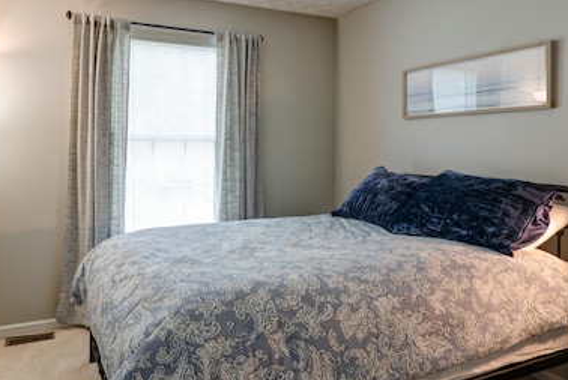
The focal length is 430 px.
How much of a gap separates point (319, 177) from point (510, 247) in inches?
85.4

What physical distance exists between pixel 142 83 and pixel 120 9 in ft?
1.90

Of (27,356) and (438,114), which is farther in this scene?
(438,114)

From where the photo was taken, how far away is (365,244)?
2.20m

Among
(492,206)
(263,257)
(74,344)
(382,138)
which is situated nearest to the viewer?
(263,257)

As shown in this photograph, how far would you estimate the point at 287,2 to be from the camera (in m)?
3.60

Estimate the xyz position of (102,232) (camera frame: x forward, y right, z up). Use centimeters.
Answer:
(313, -135, -31)

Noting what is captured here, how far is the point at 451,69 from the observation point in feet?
10.0

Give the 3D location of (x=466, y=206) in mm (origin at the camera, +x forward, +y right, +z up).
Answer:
(2365, 944, -79)

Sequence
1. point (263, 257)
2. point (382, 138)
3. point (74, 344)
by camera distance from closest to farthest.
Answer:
point (263, 257), point (74, 344), point (382, 138)

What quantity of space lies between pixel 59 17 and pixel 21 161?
109 centimetres

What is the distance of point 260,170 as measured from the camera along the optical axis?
12.3 ft

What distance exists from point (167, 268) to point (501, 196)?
170 cm

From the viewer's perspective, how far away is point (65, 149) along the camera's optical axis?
10.1 feet

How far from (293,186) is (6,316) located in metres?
2.49

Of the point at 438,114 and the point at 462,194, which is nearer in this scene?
the point at 462,194

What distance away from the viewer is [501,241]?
2.18m

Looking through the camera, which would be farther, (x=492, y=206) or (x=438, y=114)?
(x=438, y=114)

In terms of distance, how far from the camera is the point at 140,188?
337 cm

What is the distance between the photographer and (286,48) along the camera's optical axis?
3.90m

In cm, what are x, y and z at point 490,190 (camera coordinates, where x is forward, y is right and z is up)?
(238, 107, 1)

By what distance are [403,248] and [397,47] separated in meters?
2.04

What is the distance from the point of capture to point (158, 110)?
133 inches
